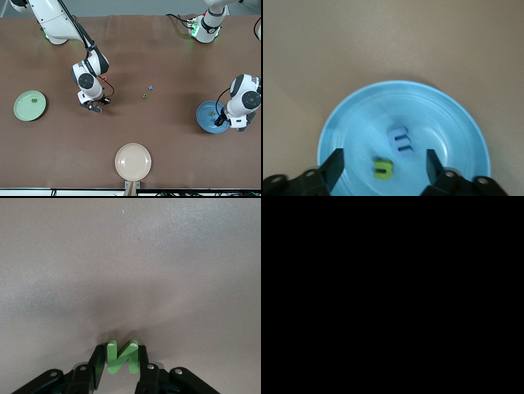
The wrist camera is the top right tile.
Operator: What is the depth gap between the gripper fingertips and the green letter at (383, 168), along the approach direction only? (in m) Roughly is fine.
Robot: 0.03 metres.
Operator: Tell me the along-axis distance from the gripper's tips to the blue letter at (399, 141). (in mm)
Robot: 29 millimetres.
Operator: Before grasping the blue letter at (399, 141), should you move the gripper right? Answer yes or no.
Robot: Yes.
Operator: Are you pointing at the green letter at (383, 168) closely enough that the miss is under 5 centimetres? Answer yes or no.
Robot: Yes.
